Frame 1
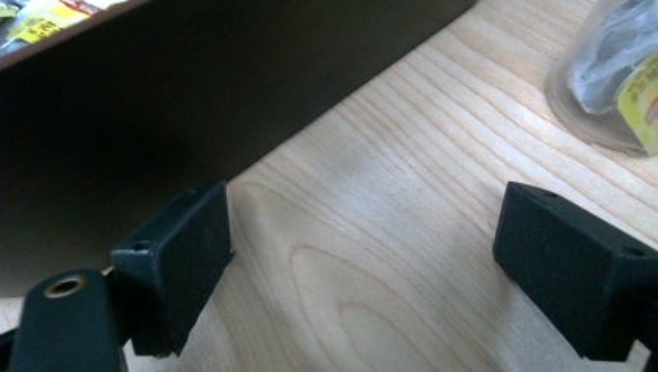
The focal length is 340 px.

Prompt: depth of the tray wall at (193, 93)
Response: 3.0 inches

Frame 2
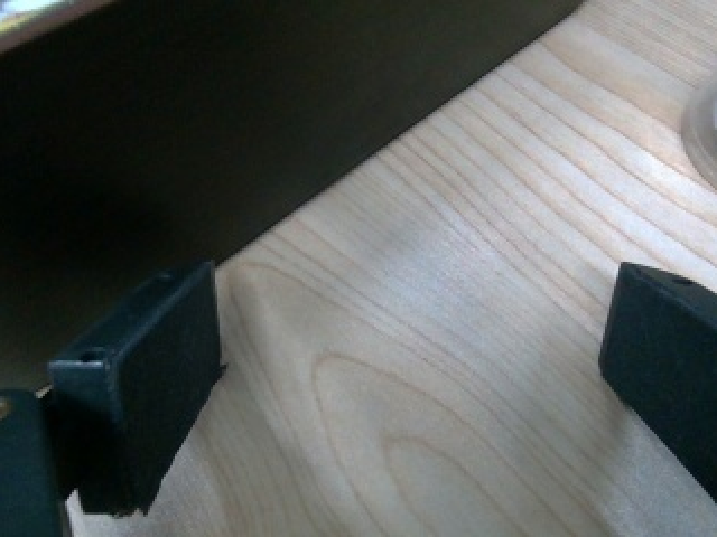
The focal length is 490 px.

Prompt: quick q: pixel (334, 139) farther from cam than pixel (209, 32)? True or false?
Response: true

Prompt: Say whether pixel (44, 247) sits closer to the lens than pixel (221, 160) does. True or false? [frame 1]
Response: true

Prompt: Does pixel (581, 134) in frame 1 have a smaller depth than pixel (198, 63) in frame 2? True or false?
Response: false

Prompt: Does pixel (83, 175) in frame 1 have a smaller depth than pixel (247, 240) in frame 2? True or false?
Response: true

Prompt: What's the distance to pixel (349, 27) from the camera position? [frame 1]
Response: 4.0 inches

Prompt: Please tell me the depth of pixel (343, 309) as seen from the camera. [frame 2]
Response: 4.2 inches

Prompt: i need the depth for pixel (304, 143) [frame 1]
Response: 4.7 inches

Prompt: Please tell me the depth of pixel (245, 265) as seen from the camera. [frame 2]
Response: 4.4 inches

